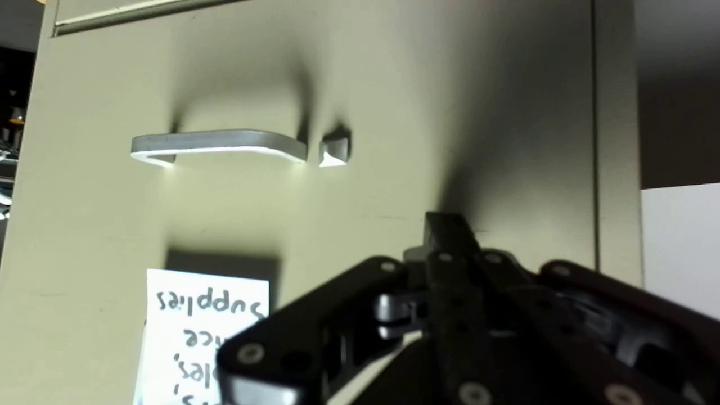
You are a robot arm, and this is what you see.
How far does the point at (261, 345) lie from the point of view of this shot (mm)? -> 94mm or so.
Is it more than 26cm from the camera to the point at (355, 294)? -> no
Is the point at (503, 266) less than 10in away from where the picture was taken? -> yes
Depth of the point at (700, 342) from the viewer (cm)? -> 9.2cm.
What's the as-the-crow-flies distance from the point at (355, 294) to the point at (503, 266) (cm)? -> I'd say 4.8cm.
